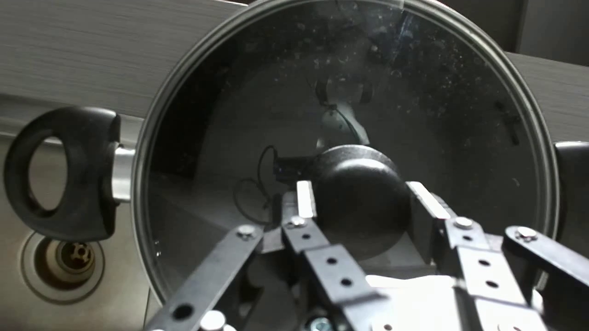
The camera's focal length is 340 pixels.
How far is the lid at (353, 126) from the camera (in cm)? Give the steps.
Actual span ≈ 23.4 cm
Endpoints: (137, 163), (531, 97)
Span in pixels = √((531 − 137)² + (163 − 97)²) = 399 px
Distance from the camera = focal length × actual span ÷ span in pixels = 340 × 23.4 ÷ 399 = 19.9 cm
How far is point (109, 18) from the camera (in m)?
0.293
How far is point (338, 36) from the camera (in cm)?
20.7
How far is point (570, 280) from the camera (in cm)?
9.8
